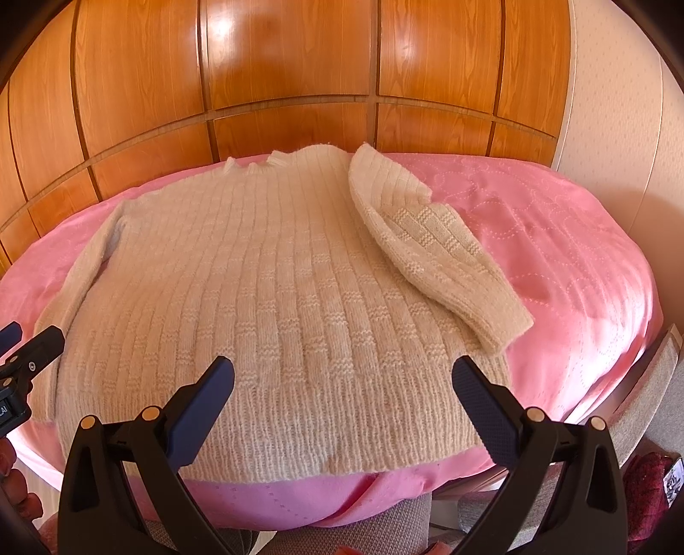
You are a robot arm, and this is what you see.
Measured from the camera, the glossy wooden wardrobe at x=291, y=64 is 411 millimetres away.
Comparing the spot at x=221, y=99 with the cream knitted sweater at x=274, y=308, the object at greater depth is the spot at x=221, y=99.
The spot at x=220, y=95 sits 419 millimetres from the camera.
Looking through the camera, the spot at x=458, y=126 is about 585 millimetres away.
